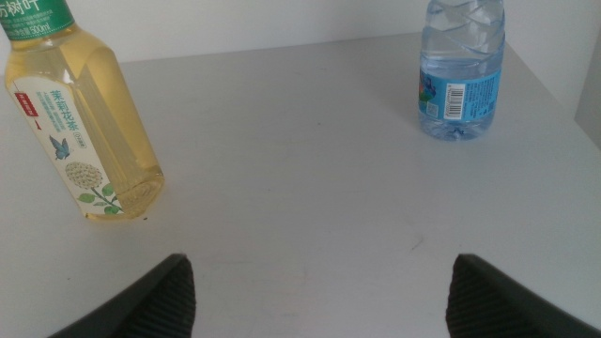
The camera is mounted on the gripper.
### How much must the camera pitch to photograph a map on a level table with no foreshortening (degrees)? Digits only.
53

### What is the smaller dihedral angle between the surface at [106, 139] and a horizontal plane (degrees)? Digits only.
86

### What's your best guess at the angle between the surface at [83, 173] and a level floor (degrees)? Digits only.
87

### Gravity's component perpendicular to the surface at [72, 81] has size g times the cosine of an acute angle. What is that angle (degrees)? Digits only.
79

